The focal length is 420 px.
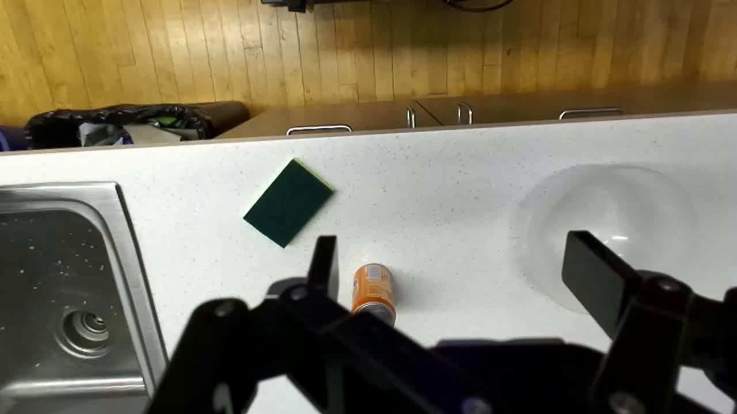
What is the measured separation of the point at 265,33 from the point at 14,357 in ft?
3.570

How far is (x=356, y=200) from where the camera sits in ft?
1.919

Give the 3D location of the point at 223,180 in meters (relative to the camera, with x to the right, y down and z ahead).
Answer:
(-0.200, -0.038, 0.574)

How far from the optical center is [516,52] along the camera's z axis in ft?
4.659

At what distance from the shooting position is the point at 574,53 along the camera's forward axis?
142.4 cm

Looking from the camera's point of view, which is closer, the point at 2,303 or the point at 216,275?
the point at 216,275

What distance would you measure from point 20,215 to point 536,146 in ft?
2.736

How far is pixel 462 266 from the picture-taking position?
2.032 feet

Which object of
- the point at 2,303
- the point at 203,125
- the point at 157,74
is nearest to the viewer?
the point at 2,303

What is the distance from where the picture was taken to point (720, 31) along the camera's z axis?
4.612 feet

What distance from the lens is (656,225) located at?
58.9 cm

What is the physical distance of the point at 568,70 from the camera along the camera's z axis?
1442 millimetres

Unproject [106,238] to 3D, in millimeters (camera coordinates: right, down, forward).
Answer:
(-373, 43, 596)

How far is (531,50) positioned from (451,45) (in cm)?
26.8

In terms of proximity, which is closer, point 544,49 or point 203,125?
point 203,125

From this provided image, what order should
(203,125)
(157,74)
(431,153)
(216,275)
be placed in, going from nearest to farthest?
(431,153)
(216,275)
(203,125)
(157,74)

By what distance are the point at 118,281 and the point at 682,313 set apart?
2.250 ft

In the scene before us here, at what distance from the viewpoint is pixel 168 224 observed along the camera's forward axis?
594 mm

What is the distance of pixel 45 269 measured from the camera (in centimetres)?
75.4

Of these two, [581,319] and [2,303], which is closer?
[581,319]

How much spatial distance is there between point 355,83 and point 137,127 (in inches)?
27.00

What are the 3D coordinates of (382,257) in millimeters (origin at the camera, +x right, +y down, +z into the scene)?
(16, 71, 614)

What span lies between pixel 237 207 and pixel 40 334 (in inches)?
21.53
